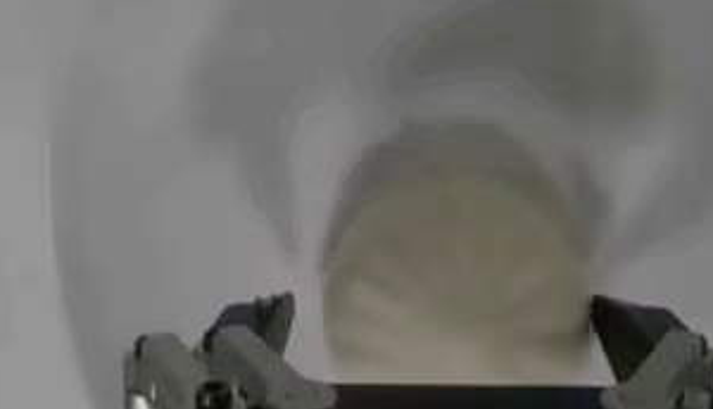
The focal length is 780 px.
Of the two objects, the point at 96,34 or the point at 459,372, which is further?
the point at 459,372

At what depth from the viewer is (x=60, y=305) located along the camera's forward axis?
261 mm

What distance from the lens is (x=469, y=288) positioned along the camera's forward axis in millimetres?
249

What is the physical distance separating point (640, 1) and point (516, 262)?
0.090 meters

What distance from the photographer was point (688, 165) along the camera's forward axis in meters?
0.236

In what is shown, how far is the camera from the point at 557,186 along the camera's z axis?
23.9cm

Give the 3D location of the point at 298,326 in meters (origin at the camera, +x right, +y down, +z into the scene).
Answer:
(-0.018, 0.038, 0.252)

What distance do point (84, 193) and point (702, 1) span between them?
7.66 inches

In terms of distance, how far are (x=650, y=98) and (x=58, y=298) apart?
19.9 centimetres

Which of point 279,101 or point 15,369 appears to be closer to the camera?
point 279,101

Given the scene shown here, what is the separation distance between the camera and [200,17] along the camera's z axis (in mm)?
227

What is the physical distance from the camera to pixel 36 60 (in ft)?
0.821

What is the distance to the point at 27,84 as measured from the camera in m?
0.252

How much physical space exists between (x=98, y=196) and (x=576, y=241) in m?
0.144

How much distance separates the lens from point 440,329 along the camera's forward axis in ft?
0.816

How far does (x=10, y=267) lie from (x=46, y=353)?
30 millimetres

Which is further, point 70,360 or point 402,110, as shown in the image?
point 70,360

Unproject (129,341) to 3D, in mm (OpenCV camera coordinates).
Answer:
(-67, 40, 243)

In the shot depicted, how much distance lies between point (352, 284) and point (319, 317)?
0.050 feet

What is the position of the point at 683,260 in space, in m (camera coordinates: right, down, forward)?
(0.103, 0.018, 0.241)

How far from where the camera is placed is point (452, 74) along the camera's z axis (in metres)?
0.236
